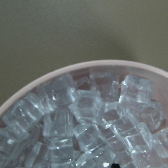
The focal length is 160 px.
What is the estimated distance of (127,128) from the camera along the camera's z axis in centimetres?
15.9

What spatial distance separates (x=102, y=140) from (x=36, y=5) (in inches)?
6.39

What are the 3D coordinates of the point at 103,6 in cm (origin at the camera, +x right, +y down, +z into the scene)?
(2.4, -9.3, 19.6)

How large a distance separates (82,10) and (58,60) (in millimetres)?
66

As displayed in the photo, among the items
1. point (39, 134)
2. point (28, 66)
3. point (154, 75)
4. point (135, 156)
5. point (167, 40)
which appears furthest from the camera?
point (167, 40)

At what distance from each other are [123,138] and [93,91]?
0.061 meters

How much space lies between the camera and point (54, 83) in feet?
0.368

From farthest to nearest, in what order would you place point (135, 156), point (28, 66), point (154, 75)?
point (28, 66)
point (135, 156)
point (154, 75)

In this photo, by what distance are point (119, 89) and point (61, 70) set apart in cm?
6.2

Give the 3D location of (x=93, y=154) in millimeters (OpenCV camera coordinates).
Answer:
(9, 66, 150)

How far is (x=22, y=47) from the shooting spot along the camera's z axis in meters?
0.187

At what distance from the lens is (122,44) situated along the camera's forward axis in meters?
0.207

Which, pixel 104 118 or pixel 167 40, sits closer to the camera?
pixel 104 118

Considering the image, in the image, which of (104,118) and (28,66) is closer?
(104,118)

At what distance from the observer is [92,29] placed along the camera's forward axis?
0.649 ft

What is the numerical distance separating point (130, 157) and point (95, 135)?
0.048 metres

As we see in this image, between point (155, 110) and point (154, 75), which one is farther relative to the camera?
point (155, 110)

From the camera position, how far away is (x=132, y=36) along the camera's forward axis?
20.7 cm

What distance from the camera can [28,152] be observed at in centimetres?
14.4

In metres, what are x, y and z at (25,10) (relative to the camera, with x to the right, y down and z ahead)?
(-0.067, -0.084, 0.182)

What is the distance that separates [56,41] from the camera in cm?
19.3

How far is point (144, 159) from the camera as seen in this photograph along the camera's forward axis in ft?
0.545

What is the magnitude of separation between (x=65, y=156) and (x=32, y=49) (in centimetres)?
12.3
